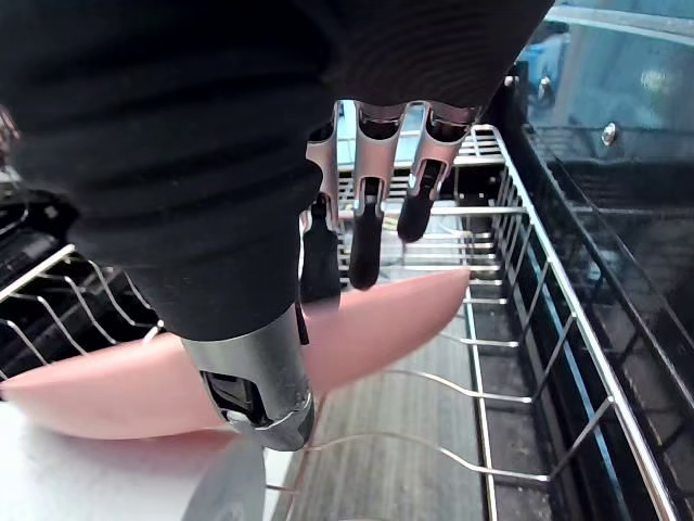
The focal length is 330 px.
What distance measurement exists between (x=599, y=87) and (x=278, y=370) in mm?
212

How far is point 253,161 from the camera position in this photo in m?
0.05

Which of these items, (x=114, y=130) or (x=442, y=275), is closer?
(x=114, y=130)

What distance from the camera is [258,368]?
0.07m

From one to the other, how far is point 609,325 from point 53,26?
0.20m

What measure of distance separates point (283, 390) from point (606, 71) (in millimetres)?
214

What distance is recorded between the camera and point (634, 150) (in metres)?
0.14

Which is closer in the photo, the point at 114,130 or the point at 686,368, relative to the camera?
the point at 114,130

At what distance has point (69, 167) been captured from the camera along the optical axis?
0.141 feet

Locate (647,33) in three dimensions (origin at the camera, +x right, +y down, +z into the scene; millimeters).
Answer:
(132, -102, 135)

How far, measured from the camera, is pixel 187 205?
0.05 metres

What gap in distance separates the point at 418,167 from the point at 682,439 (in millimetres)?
134

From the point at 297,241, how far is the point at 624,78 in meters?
0.19

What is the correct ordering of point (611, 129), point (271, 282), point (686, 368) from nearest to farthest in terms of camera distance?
point (271, 282) → point (686, 368) → point (611, 129)

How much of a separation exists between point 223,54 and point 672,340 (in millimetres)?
166

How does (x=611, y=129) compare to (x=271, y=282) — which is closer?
(x=271, y=282)

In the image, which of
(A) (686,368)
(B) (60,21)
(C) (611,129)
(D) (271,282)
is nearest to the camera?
(B) (60,21)

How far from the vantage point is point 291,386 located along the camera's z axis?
0.08 metres

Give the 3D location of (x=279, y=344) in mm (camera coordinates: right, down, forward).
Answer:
(-13, 16, 72)

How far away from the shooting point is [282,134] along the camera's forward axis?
49mm

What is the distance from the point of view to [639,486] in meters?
0.12

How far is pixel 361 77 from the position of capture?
0.202 ft

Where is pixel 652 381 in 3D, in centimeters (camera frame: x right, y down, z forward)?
(12.3, 4.3, 12.7)
